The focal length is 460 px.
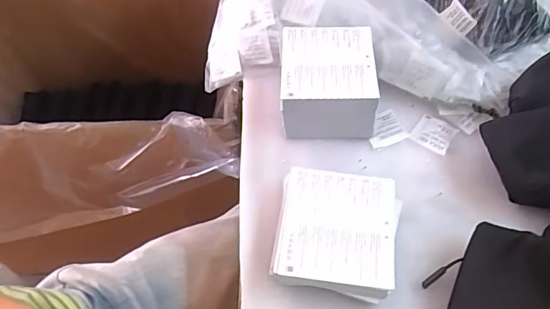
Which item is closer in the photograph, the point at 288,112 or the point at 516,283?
the point at 516,283

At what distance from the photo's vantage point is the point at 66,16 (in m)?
1.138

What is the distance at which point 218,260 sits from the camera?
0.480m

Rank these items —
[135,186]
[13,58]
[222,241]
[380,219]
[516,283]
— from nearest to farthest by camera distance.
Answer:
1. [516,283]
2. [380,219]
3. [222,241]
4. [135,186]
5. [13,58]

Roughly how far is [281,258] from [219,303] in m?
0.123

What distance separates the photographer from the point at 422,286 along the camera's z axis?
1.236 ft

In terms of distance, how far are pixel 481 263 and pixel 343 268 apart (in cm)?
11.0

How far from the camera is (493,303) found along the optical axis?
1.096 feet

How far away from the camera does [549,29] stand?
20.36 inches

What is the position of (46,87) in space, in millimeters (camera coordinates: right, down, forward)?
(-622, -183, 1284)

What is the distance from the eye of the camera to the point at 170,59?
4.115 ft

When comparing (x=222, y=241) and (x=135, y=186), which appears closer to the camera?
(x=222, y=241)

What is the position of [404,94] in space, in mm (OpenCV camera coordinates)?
(140, -64, 494)

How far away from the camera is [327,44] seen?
1.530ft

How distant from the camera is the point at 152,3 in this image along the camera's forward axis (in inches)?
43.69

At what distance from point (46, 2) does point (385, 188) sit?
3.340ft

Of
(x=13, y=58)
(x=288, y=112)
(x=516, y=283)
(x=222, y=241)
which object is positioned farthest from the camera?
(x=13, y=58)

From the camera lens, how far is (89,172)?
75.0 centimetres

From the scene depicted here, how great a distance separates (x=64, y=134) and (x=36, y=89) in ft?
2.237

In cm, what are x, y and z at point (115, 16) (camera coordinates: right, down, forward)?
(-38.9, -33.8, 114.7)

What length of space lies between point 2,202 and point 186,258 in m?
0.473

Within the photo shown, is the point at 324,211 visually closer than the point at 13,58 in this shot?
Yes

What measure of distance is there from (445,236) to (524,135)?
11.7 centimetres
